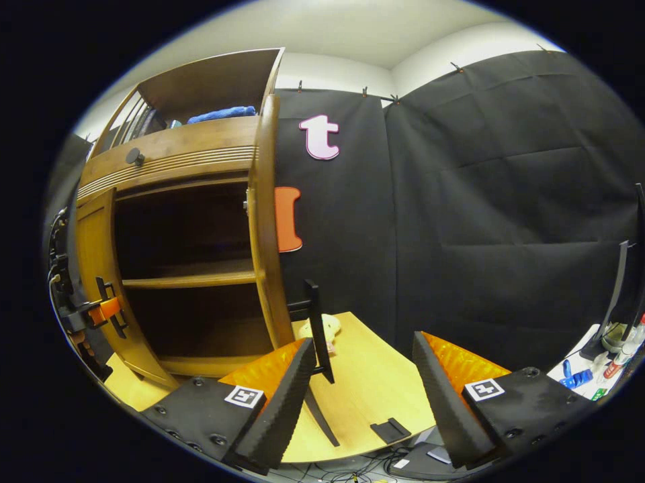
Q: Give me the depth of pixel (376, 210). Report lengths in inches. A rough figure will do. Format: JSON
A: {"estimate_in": 15}
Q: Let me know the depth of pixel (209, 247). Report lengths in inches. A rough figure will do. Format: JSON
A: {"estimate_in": 10}
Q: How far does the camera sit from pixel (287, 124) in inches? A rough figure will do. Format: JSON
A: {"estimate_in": 13}
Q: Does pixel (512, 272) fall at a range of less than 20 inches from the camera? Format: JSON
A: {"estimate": true}
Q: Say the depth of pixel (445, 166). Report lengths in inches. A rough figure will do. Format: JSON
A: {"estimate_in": 12}
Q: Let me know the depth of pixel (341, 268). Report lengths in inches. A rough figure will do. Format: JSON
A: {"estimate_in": 15}
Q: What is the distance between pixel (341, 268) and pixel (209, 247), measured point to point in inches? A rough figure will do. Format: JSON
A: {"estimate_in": 9}
